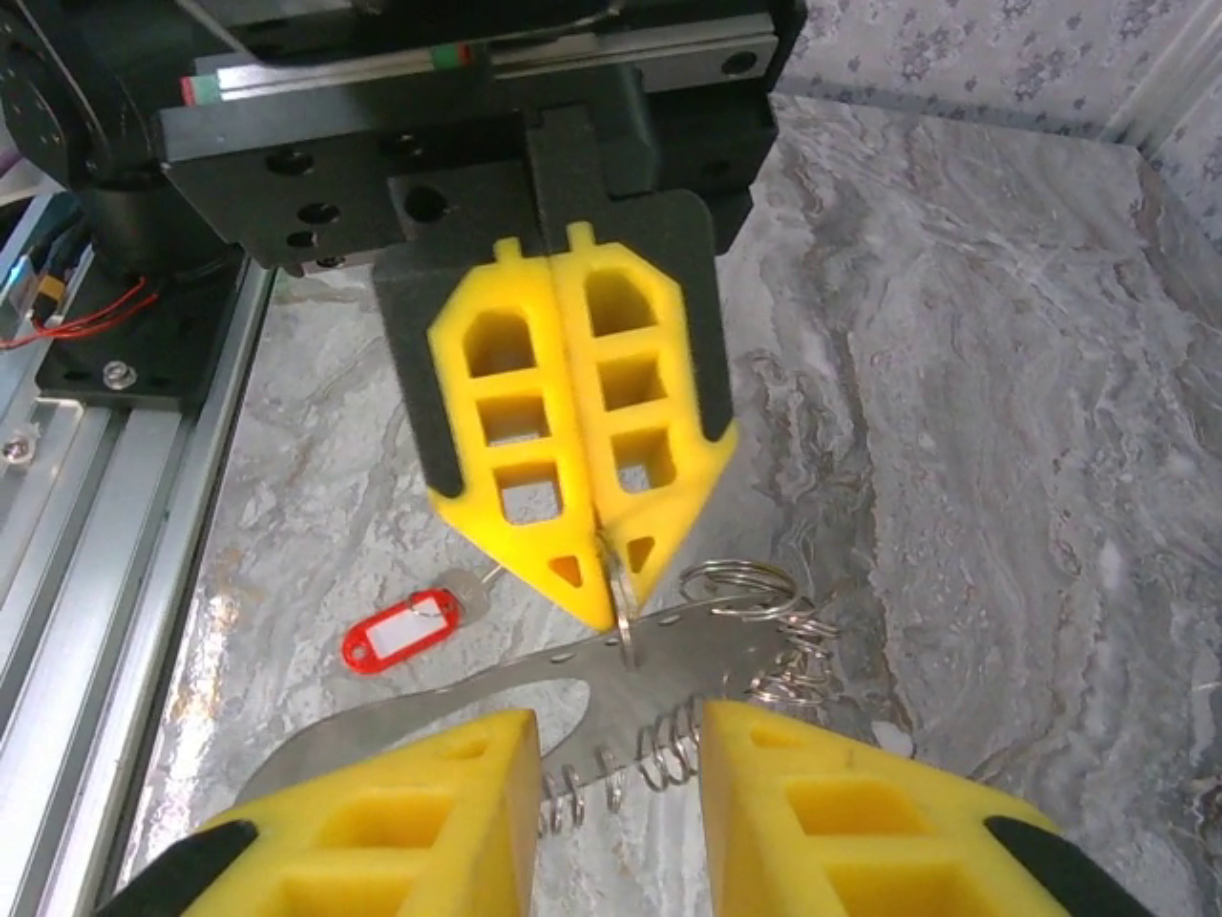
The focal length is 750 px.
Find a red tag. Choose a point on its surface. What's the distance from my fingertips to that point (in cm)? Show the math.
Where the fingertips would meet: at (622, 741), depth ≈ 9.3 cm
Red tag: at (413, 625), depth ≈ 30.5 cm
Forward = object depth - fingertip depth = 30.5 - 9.3 = 21.2 cm
Right of the fingertips ≈ -8.3 cm
Down from the fingertips ≈ 3.3 cm
Total distance = √(forward² + right² + down²) = √(21.2² + (-8.3)² + 3.3²) = 23.0 cm
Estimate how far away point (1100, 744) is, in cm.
33.6
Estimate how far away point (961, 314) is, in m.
0.496
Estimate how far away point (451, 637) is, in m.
0.309
